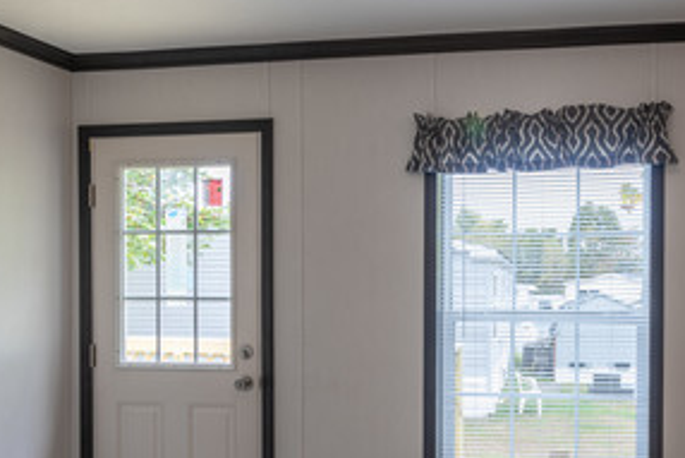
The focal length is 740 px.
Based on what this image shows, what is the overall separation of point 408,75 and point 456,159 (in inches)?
18.0

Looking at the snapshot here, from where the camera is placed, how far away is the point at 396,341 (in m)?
3.35

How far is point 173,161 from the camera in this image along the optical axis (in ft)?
12.5

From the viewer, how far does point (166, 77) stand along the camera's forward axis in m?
3.86

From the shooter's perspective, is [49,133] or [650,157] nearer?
[650,157]

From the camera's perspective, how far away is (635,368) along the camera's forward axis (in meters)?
3.00

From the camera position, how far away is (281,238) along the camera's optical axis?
3.57 metres

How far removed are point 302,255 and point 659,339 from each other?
64.8 inches

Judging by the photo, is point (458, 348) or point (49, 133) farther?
point (49, 133)

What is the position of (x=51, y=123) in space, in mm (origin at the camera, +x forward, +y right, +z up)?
(3918, -1316, 474)

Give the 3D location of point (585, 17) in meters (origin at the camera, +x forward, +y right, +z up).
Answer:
(3.02, 1.01, 0.87)

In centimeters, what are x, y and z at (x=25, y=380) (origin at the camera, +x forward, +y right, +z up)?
(369, -139, -70)

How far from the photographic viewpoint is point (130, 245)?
3876 millimetres

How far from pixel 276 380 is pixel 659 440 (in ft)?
5.73

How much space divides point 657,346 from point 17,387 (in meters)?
2.84

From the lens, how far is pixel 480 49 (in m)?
3.29

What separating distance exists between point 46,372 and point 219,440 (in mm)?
871

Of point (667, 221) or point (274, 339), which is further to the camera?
point (274, 339)

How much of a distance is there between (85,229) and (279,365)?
119cm

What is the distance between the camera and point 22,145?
3.76 meters

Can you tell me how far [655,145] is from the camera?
2.93m
